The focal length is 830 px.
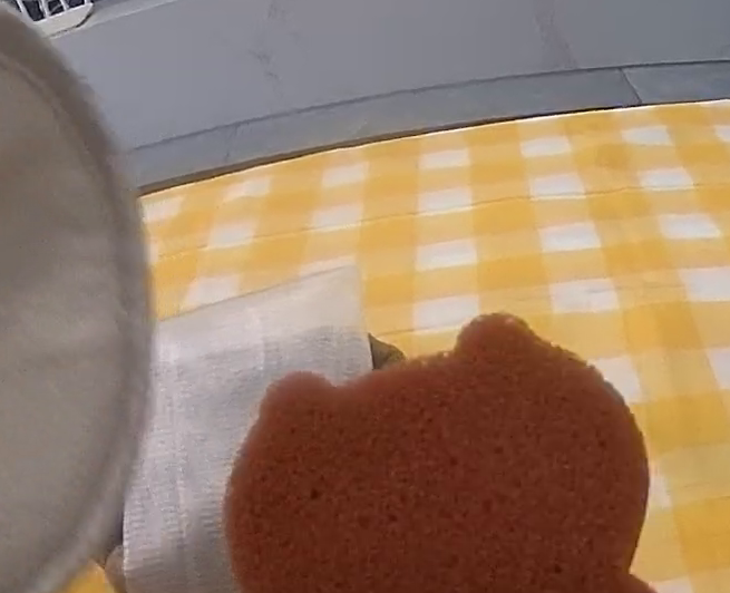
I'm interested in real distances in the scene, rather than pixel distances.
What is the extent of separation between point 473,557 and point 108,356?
0.267ft

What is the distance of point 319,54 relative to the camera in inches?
63.93

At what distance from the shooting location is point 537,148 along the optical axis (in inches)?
19.86

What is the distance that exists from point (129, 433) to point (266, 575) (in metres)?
0.054

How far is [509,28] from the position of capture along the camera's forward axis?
62.08 inches

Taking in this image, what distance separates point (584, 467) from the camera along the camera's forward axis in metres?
0.110

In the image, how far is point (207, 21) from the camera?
62.54 inches

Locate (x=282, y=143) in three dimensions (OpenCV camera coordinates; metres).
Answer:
(-0.162, -0.296, 1.590)

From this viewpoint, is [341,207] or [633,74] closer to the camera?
[341,207]

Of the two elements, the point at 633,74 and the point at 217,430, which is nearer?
the point at 217,430

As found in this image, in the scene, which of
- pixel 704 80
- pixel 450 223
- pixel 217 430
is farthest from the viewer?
pixel 704 80

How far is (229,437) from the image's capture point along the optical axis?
26.0cm

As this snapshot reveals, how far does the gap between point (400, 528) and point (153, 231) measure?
43.7 cm

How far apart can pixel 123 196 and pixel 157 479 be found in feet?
0.422

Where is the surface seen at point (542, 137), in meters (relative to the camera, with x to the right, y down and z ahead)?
(0.107, -0.102, 0.514)

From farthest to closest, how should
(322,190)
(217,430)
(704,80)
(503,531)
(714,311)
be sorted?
(704,80) → (322,190) → (714,311) → (217,430) → (503,531)

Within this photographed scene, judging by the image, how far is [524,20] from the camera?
5.137ft

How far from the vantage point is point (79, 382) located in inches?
5.89

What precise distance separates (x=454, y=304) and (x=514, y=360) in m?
0.271

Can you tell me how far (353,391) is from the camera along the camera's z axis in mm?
123

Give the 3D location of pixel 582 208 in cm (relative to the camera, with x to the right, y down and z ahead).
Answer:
(11.4, -4.9, 43.7)

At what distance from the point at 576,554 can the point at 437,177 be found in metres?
0.405
